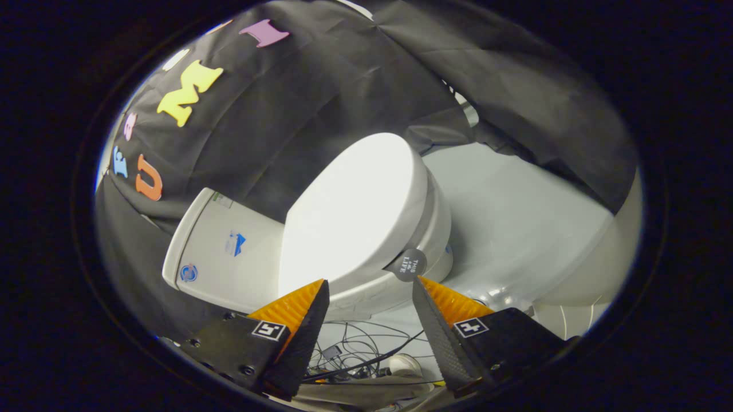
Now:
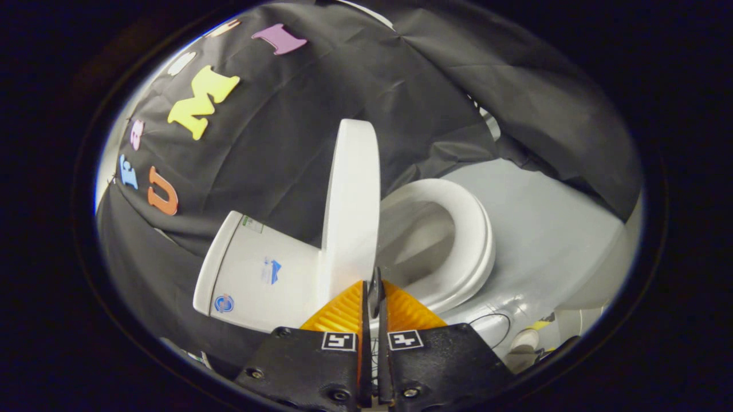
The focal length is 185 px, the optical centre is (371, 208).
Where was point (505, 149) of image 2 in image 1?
[482, 133]
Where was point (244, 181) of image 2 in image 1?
[223, 165]
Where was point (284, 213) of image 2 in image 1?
[260, 195]
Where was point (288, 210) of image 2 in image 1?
[265, 193]
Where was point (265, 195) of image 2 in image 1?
[243, 178]
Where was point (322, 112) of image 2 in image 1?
[299, 97]
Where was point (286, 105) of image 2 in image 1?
[265, 91]
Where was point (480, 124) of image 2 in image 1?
[454, 108]
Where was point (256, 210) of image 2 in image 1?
[232, 191]
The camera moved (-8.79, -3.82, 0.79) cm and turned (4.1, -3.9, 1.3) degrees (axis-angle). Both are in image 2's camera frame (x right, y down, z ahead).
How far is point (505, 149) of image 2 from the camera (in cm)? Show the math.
Same point in image 1: (482, 133)
Lens distortion: too large to triangulate
Depth by eye ~ 64.7 cm
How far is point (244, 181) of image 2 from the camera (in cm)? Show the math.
Same point in image 1: (223, 165)
Lens distortion: too large to triangulate
Depth by eye ~ 83.0 cm
